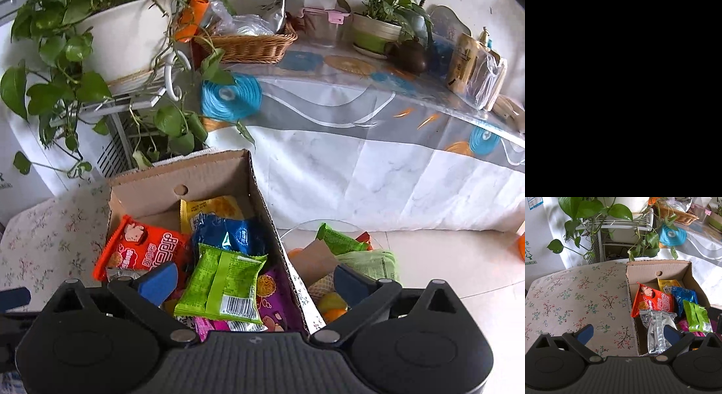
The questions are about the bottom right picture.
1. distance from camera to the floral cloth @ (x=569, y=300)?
31.8cm
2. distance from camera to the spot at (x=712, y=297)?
56.2cm
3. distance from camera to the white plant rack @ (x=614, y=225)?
28.1cm
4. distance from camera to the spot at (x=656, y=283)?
32.9cm
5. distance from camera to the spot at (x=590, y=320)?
28.0cm
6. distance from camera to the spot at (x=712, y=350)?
5.3cm
